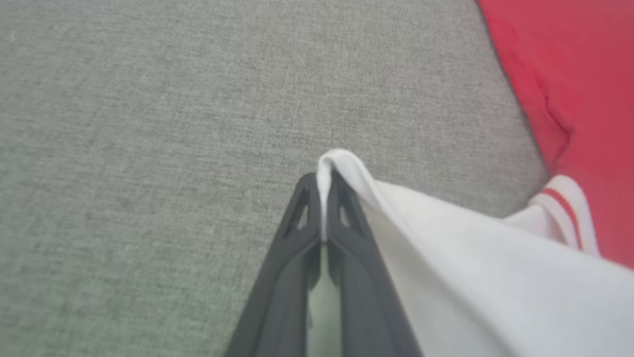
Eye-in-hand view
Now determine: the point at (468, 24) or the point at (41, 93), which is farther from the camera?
The point at (468, 24).

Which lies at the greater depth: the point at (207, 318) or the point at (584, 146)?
The point at (584, 146).

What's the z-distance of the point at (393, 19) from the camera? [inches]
Approx. 7.2 inches.

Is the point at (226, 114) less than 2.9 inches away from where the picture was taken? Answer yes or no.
No.

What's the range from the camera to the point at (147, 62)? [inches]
Approx. 5.9 inches.

